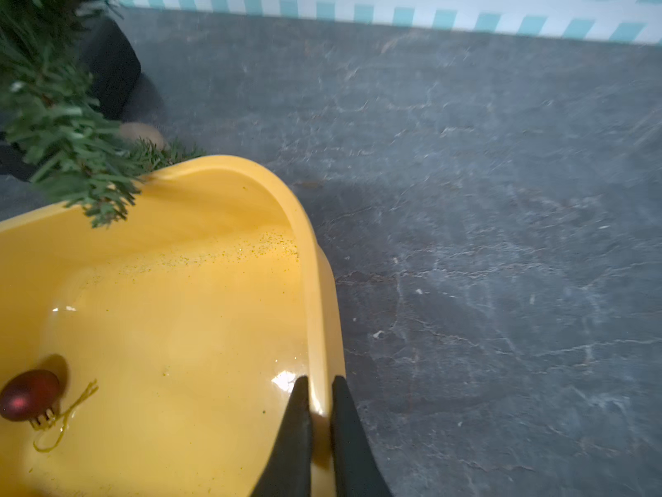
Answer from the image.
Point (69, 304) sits 21 cm from the camera.
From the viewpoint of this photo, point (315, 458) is 8 cm away.
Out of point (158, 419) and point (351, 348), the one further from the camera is point (351, 348).
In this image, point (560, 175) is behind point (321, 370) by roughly 19 cm.
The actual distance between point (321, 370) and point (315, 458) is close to 2 cm.
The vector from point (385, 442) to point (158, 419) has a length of 14 cm.
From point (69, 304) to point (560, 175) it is 44 cm.
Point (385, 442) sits 19 cm from the camera.
